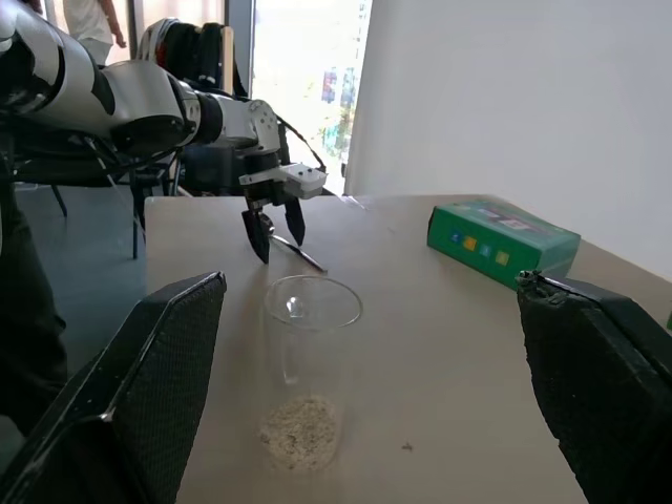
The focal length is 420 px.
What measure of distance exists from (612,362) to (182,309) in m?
0.072

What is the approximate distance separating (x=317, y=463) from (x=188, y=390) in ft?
0.830

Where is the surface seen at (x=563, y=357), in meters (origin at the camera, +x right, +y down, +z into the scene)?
(0.044, 0.019, 0.078)

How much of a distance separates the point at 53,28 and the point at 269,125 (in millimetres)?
248

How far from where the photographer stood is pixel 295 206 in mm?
578

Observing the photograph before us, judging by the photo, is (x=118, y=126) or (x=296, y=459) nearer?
(x=296, y=459)

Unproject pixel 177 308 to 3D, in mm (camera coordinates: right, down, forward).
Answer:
(-28, 10, 74)

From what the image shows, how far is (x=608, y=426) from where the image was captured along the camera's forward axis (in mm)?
65

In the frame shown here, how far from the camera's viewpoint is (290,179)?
1.685ft

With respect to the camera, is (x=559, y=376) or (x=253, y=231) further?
(x=253, y=231)

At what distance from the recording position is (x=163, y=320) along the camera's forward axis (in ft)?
0.227

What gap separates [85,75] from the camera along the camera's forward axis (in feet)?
1.065

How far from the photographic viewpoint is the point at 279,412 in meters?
0.331

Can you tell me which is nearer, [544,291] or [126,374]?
[126,374]

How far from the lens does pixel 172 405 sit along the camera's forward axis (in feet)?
0.226

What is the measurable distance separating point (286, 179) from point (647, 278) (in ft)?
1.978

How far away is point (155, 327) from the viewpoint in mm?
68

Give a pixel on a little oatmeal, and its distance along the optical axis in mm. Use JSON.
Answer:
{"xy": [301, 431], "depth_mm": 318}
